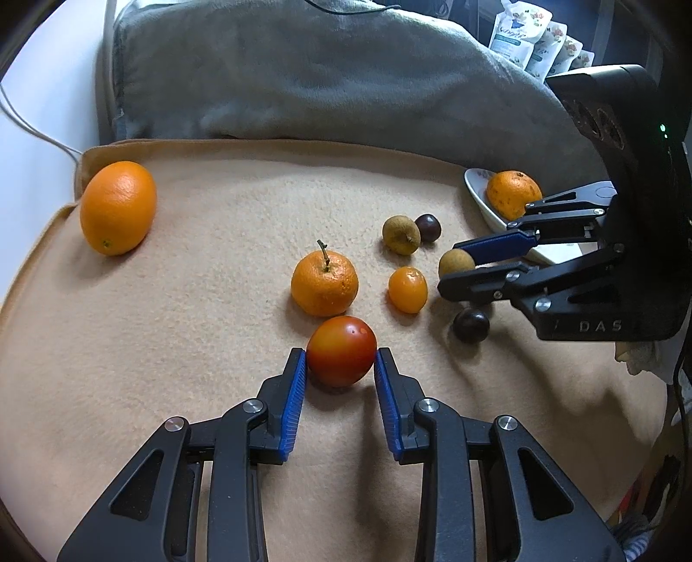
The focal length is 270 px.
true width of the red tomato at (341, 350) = 3.4 cm
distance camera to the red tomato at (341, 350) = 10.9 cm
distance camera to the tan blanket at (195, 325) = 12.8 cm
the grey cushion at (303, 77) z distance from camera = 19.1 cm
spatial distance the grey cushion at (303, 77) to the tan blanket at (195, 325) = 23.1 cm
